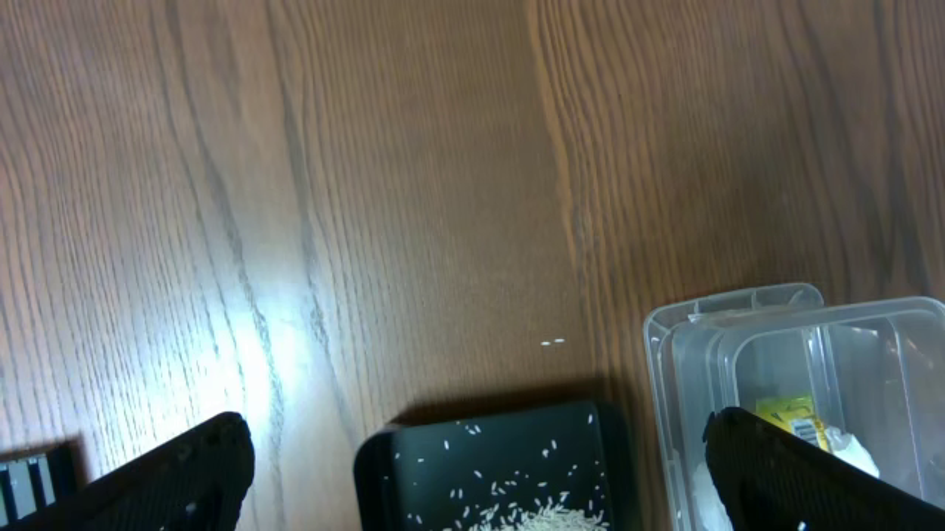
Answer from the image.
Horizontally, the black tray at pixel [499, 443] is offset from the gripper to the right.
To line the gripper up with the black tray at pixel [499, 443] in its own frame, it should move 0.7 inches right and 8.1 inches down.
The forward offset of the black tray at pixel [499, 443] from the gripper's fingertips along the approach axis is 7.7 inches.
